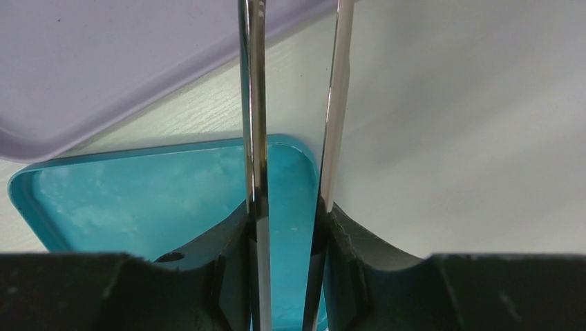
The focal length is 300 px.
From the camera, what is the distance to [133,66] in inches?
5.77

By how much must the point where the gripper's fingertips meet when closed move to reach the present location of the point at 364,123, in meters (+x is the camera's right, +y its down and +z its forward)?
(0.042, -0.040, 0.015)

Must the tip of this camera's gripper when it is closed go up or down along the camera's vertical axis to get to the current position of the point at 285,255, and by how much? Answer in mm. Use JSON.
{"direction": "down", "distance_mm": 47}

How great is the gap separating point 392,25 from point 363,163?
0.246 ft

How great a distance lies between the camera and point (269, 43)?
5.55 inches

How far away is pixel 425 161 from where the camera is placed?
0.577ft

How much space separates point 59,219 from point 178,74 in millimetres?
138

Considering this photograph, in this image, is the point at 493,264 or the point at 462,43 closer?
the point at 493,264

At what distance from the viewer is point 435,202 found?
19.2 cm

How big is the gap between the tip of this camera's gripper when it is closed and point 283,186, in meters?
0.034

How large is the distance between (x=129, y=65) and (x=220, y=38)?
0.158ft

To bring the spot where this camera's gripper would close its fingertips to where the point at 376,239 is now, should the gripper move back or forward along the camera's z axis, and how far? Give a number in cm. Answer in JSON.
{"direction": "back", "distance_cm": 6.0}

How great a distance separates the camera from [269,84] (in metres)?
0.153

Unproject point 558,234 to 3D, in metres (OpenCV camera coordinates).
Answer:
(0.186, 0.047, 0.206)

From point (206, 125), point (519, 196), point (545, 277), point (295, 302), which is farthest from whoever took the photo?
point (295, 302)

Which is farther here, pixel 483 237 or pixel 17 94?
pixel 483 237

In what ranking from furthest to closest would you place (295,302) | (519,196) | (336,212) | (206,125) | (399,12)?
(295,302) → (519,196) → (206,125) → (399,12) → (336,212)

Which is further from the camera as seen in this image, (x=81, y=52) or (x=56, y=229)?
(x=56, y=229)

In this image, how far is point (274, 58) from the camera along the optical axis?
146 mm

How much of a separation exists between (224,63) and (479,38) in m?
0.123

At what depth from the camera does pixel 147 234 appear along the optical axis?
0.204 meters

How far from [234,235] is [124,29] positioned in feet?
0.375

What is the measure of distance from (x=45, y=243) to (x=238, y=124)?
15.7cm

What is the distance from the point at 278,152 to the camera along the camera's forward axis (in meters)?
0.171

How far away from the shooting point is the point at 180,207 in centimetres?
19.2

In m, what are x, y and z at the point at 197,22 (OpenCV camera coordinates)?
(-0.043, -0.066, 0.136)

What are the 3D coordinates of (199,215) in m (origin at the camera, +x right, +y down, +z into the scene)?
(-0.060, 0.032, 0.196)
